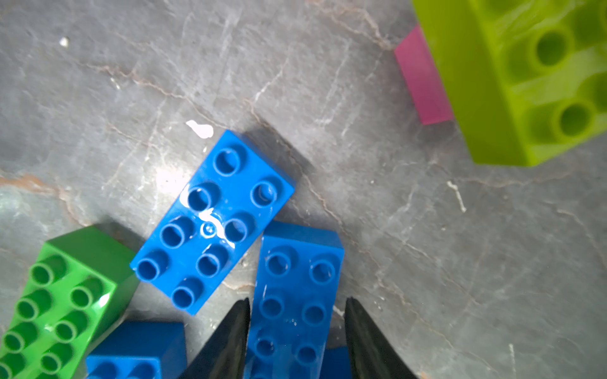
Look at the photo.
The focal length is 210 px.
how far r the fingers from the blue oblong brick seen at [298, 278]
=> Straight-line range from the fingertips to the blue oblong brick seen at [298, 278]: 0.9 inches.
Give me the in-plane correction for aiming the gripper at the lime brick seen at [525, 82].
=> The gripper is lined up with the lime brick seen at [525, 82] once it moves 2.2 inches to the right and 3.4 inches up.
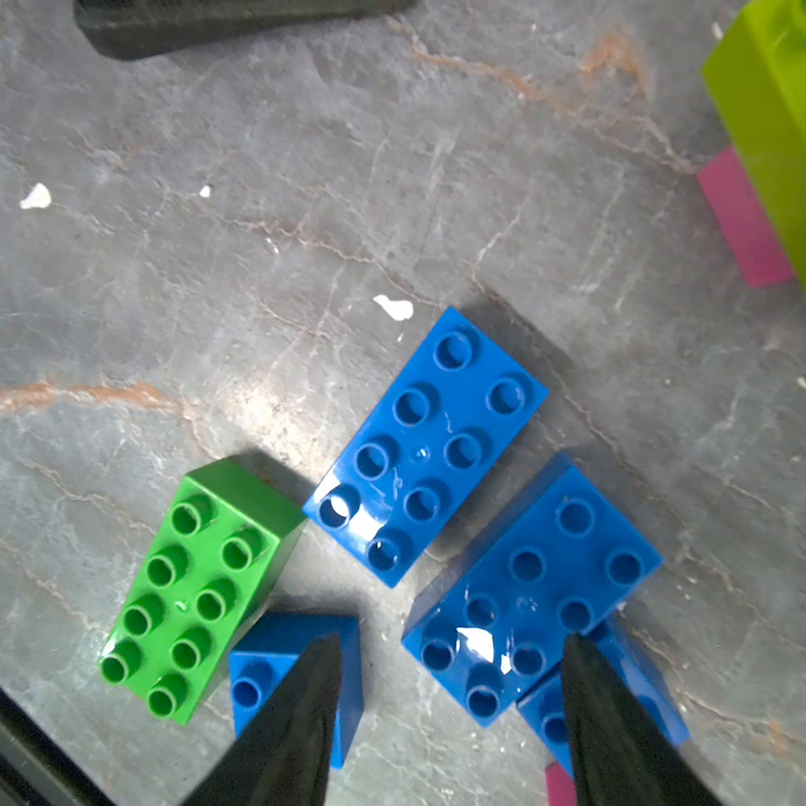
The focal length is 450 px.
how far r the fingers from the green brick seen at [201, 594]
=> Straight-line range from the fingertips to the green brick seen at [201, 594]: 2.9 inches.
